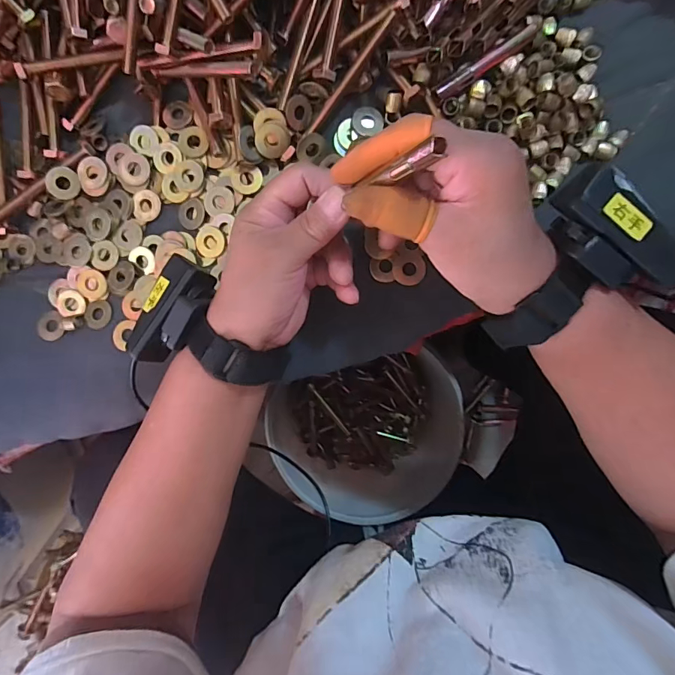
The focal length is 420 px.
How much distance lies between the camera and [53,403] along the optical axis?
1.105 ft

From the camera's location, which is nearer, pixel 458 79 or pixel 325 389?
pixel 458 79

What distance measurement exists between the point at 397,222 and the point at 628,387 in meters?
0.160

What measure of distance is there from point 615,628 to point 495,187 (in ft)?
0.746

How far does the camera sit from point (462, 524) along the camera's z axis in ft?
1.122

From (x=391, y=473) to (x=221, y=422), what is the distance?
18.74 inches

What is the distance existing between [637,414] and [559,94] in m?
0.222

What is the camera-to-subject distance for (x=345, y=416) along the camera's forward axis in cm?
66.9

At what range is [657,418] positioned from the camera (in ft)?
0.843

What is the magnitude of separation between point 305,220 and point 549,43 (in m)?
0.239

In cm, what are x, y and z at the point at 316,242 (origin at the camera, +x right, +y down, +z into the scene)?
(-1.3, -5.7, 24.6)

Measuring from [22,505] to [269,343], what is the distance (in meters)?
0.598

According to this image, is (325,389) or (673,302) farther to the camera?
(325,389)

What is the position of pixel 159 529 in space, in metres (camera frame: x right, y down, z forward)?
(-0.111, 0.118, 0.262)

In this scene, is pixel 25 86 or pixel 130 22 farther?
pixel 25 86

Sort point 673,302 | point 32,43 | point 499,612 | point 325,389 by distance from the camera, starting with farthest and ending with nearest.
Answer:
point 325,389 → point 673,302 → point 32,43 → point 499,612

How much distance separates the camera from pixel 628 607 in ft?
0.826

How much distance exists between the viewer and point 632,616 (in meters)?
0.244

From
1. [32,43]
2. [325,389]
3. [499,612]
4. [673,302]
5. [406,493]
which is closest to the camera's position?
[499,612]

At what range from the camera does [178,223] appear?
32.7cm

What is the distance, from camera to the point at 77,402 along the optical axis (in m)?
0.338

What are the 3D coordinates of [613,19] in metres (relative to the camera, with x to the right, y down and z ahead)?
(0.203, -0.236, 0.315)

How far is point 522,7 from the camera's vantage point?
0.308 metres
